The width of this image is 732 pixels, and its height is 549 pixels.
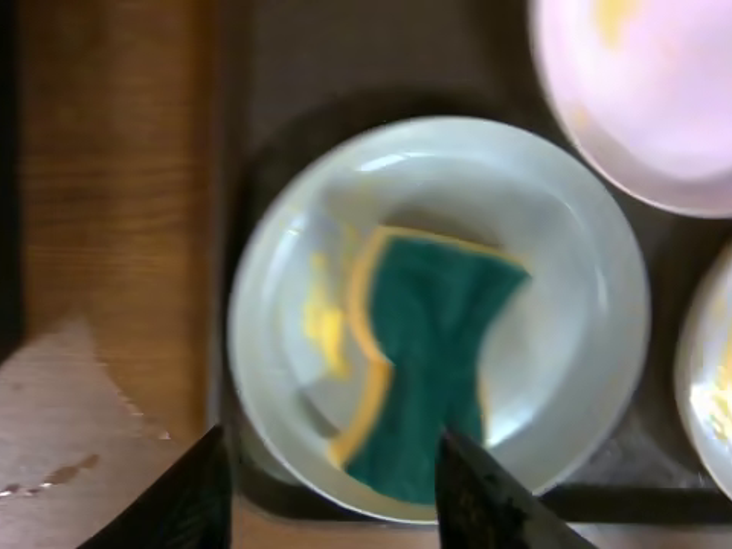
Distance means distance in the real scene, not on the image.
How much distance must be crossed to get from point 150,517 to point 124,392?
19.4 centimetres

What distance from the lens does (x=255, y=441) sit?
240mm

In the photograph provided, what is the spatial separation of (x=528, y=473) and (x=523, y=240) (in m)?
0.117

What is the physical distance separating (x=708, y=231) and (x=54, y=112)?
0.314m

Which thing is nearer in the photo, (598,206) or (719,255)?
(598,206)

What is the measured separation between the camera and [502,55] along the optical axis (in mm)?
227

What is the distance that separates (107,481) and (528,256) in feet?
0.773

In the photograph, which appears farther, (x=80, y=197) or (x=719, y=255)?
(x=719, y=255)

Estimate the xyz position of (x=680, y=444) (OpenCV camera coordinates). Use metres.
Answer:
(0.168, 0.091, 0.272)

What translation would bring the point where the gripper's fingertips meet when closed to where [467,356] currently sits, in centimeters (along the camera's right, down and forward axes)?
(4.8, 0.0, 11.5)

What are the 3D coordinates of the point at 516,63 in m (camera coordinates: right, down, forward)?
(0.068, -0.096, 0.228)

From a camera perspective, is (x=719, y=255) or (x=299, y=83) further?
(x=719, y=255)

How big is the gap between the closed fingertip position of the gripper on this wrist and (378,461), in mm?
130

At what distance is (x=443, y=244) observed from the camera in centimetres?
20.4

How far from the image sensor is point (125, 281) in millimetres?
224

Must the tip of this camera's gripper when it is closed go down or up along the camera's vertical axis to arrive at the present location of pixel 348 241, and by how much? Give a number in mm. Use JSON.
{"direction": "up", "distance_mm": 49}

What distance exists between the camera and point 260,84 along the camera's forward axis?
0.217 meters

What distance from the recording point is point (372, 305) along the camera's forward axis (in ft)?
0.670

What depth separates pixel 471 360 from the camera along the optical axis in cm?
21.1

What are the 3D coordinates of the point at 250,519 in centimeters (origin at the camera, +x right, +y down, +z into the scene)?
(-6.0, 12.6, 25.1)

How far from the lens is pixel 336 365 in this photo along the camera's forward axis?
9.45 inches

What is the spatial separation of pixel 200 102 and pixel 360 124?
0.236 ft

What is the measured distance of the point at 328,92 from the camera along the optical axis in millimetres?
221

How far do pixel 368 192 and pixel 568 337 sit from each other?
0.407 ft

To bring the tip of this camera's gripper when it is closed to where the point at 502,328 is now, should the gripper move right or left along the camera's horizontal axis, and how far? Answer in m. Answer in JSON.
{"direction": "right", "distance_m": 0.073}
